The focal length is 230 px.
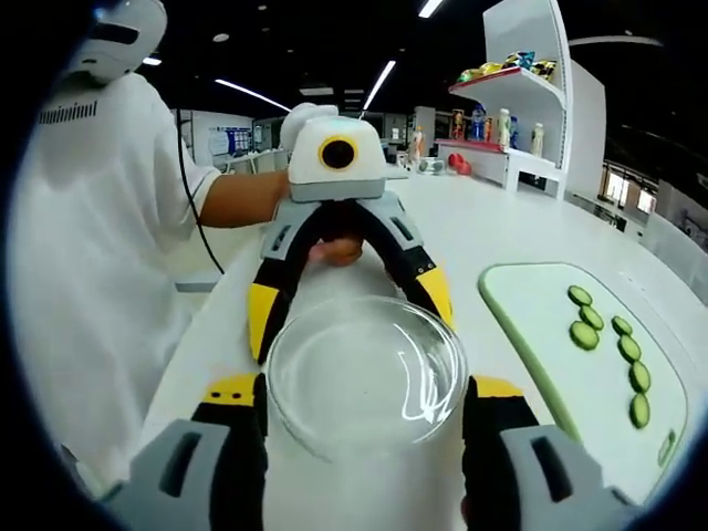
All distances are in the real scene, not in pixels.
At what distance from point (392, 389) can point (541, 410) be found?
96mm

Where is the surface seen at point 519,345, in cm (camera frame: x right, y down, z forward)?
(10.9, 5.7, 13.6)

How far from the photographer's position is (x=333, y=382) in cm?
11.9

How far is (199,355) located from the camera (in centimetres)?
12.3

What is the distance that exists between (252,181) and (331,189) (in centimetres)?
16.1

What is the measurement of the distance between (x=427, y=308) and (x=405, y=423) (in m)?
0.077

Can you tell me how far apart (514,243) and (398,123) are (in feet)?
23.182

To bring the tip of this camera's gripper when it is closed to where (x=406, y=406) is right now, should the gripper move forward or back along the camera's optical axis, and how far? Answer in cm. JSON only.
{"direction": "back", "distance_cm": 2.2}

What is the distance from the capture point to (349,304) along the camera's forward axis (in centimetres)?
15.5

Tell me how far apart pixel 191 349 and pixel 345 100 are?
7207 millimetres

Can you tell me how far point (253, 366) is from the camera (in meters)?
0.124

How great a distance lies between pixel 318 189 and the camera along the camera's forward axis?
17.3 cm

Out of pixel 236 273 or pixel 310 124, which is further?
pixel 236 273

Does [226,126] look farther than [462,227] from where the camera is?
Yes

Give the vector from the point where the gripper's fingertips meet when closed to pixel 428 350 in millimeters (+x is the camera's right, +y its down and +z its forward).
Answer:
(27, -2, 10)

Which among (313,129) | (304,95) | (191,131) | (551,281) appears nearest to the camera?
(313,129)

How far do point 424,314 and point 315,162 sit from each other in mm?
131

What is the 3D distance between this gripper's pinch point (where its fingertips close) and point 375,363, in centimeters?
0.8

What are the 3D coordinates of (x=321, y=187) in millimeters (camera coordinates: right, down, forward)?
(-37, -62, 172)

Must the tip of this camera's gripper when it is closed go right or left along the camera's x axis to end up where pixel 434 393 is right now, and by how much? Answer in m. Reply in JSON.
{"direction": "right", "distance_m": 0.025}

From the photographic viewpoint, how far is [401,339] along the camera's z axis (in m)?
0.147

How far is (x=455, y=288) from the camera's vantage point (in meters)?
0.201

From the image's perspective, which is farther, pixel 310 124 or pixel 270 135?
pixel 270 135

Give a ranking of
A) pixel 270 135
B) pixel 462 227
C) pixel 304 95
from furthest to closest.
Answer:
pixel 270 135 → pixel 304 95 → pixel 462 227

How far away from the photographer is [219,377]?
0.111 m

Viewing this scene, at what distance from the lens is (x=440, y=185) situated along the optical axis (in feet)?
2.202

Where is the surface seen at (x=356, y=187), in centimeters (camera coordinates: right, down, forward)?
(-0.9, -6.2, 17.7)
